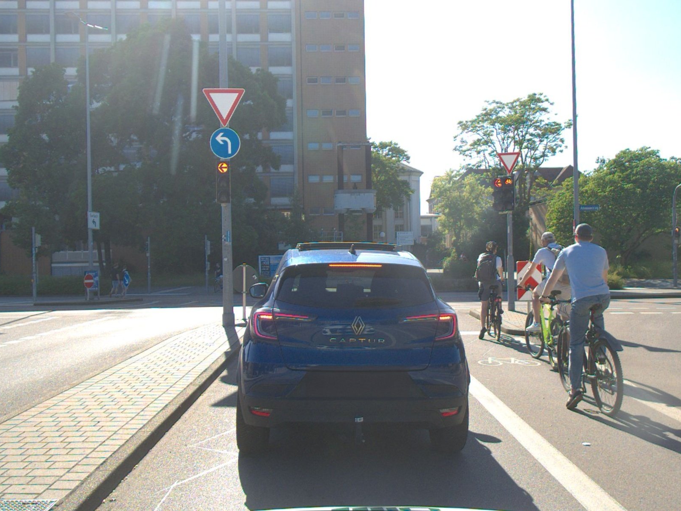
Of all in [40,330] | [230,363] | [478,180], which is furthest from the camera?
[478,180]

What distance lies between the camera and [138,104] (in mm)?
49787

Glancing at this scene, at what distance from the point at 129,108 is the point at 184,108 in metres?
10.0

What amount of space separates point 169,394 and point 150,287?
128ft

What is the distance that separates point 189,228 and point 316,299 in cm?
4709

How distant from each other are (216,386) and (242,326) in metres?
5.78

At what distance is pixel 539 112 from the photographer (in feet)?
215

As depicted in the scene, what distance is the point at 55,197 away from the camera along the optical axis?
5211 centimetres

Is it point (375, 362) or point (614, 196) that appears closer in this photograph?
point (375, 362)

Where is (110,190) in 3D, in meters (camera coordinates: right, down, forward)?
(-16.13, -4.36, 48.31)

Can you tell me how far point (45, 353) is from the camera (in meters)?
11.4

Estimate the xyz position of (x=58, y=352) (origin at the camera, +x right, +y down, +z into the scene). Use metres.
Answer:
(-4.62, 1.52, 11.33)

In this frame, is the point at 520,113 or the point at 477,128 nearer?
the point at 520,113

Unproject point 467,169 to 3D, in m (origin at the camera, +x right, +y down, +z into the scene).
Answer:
(13.02, -8.38, 69.93)

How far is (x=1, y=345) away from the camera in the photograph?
12.9m

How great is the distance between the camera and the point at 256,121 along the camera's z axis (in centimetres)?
5430

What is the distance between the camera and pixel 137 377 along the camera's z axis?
26.1ft

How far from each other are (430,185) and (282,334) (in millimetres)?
75428

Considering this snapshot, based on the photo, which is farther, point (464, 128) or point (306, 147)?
point (306, 147)

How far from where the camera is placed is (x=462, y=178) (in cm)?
7106

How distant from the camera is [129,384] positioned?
7.52m

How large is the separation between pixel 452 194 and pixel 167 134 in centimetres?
3894

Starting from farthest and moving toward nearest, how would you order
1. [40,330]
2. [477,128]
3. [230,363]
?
[477,128] → [40,330] → [230,363]
